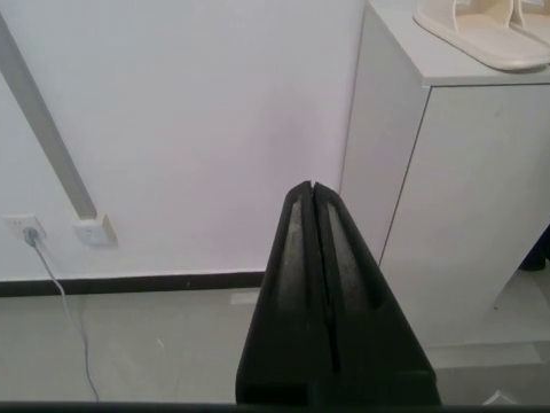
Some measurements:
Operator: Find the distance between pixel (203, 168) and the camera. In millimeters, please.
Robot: 671 millimeters
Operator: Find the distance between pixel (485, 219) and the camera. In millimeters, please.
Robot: 452 millimeters
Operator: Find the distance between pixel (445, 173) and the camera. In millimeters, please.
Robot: 393 millimeters
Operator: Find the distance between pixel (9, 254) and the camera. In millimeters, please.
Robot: 795 millimeters
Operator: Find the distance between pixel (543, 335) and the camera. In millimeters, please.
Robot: 727 millimeters
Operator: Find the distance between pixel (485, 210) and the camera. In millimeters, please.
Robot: 440 millimeters
